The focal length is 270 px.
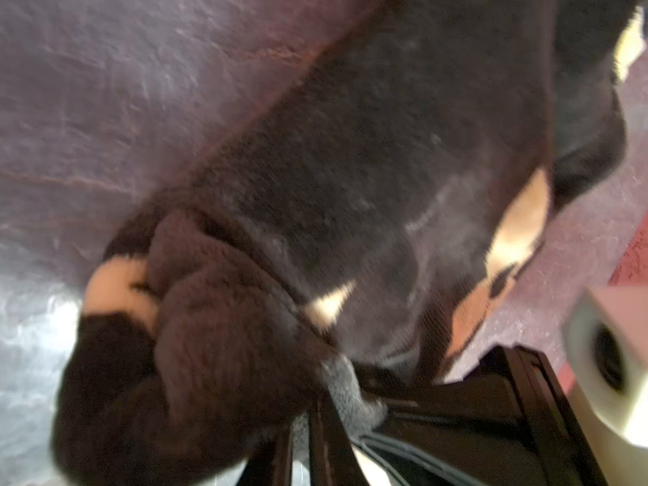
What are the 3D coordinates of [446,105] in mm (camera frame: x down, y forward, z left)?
(-40, 88, -38)

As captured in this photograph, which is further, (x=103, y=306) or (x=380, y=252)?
(x=380, y=252)

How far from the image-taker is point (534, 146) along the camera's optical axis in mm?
123

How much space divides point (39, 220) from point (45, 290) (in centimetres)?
2.2

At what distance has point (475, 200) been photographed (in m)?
0.122

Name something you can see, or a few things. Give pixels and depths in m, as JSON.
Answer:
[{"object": "pillowcase", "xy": [337, 168], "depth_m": 0.086}]

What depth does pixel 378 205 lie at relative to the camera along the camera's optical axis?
0.094m

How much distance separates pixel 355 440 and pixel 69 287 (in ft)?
0.437

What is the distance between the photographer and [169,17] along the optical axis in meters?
0.080

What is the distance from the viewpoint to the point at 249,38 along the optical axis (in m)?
0.095

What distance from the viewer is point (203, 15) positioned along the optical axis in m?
0.085

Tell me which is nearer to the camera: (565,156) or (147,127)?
(147,127)

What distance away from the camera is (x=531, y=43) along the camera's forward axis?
9.4cm

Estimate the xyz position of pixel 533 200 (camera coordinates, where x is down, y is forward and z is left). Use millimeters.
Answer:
(-21, 150, -107)

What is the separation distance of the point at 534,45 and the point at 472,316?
0.146 meters

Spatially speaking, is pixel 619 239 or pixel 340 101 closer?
pixel 340 101

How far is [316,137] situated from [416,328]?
0.399ft

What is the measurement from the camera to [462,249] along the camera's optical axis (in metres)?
0.146
